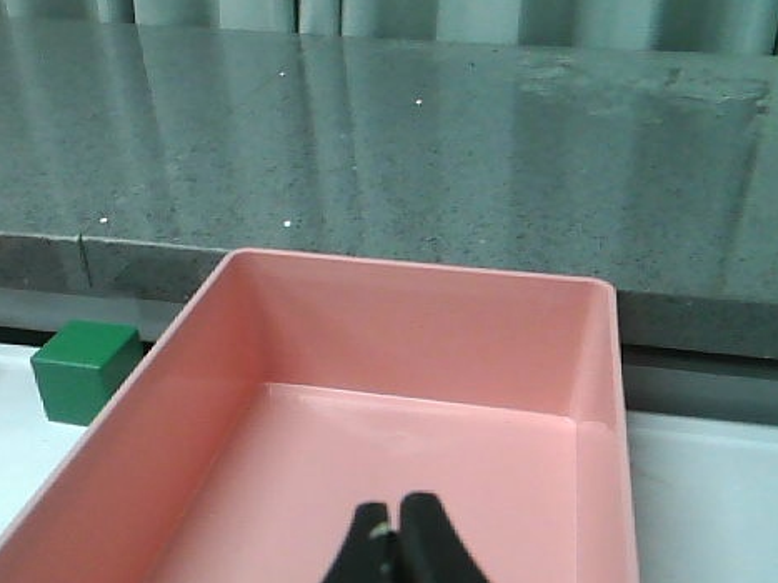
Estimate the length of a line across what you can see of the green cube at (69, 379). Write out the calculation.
Actual span ≈ 6.7 cm
Opposite edges: (45, 410), (112, 325)
Apparent span = √((112 − 45)² + (410 − 325)²) = 108 px
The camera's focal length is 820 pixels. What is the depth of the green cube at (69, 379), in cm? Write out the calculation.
Distance from the camera = focal length × actual span / apparent span = 820 × 6.7 / 108 = 50.9 cm
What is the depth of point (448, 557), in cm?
9.4
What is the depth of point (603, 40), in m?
1.043
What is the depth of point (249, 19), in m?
1.069
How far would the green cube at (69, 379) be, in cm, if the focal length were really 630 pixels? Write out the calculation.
Distance from the camera = focal length × actual span / apparent span = 630 × 6.7 / 108 = 39.1 cm
